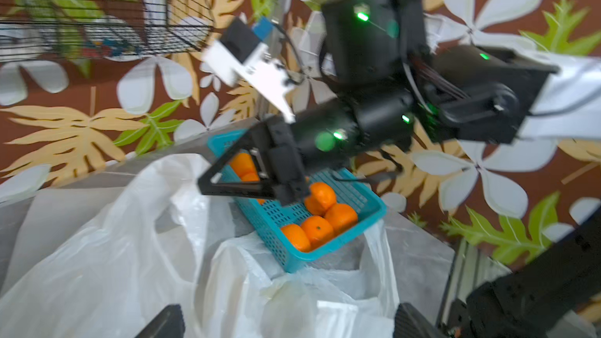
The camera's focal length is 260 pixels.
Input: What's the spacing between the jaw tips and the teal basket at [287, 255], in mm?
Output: 356 millimetres
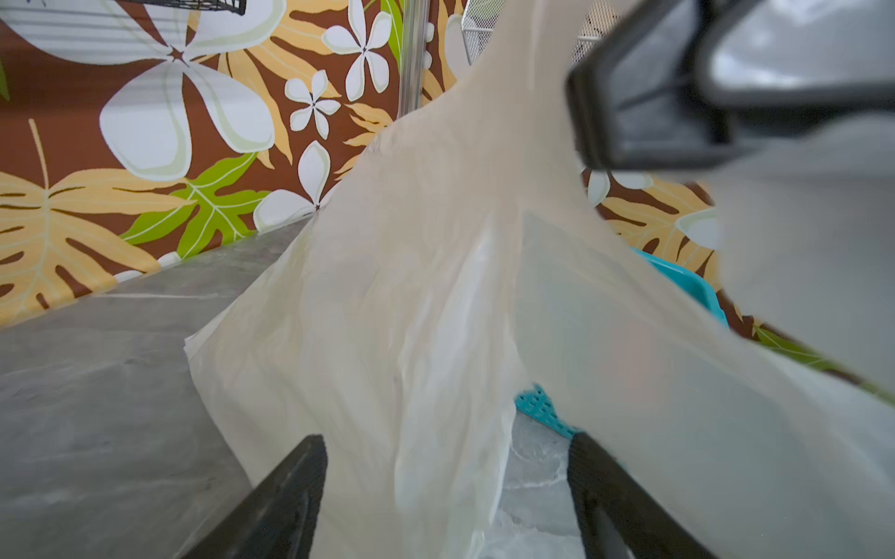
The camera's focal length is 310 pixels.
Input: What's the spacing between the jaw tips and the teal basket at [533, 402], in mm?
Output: 245 millimetres
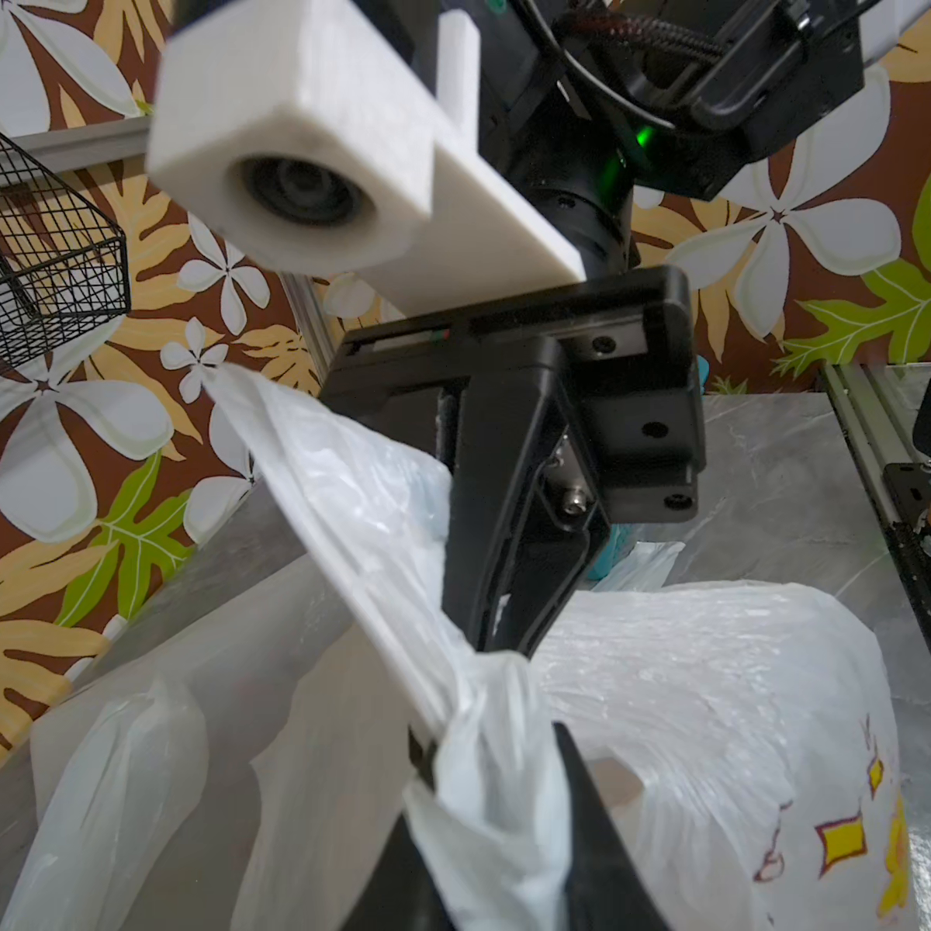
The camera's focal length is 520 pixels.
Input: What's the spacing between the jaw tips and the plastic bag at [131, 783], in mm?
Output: 236 millimetres
